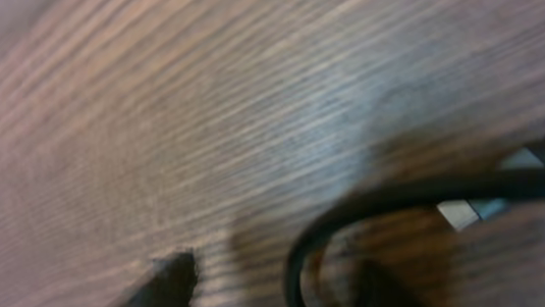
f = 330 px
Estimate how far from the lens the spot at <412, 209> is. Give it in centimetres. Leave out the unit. 10.0
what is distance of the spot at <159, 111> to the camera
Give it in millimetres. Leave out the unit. 137
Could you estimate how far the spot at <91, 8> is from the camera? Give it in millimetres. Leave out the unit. 153
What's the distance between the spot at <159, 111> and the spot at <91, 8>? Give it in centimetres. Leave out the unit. 6.5
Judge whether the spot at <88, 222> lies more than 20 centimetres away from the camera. No
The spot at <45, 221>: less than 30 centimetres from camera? Yes
